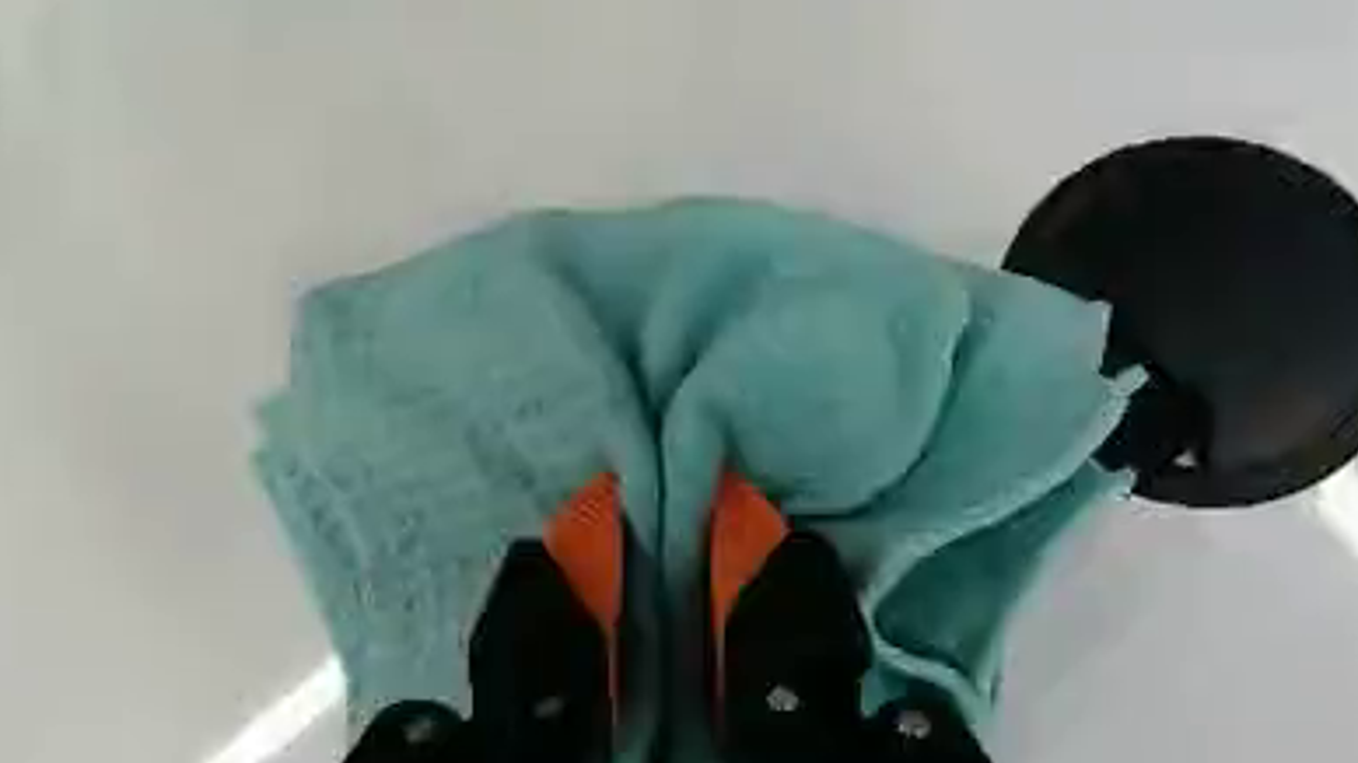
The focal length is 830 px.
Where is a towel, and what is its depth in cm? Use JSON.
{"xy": [855, 351], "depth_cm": 15.8}
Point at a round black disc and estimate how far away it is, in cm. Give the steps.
Location: (1223, 323)
Opposite edges: (1140, 144), (1314, 480)
Size in pixels = sqrt((1314 - 1140)^2 + (480 - 144)^2) = 378 px
Real size ≈ 8.7 cm
Distance = focal length * real size / size in pixels = 830 * 8.7 / 378 = 19.1 cm
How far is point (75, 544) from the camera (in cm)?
25.7
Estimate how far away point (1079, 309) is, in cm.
16.8
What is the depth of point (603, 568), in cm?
13.2
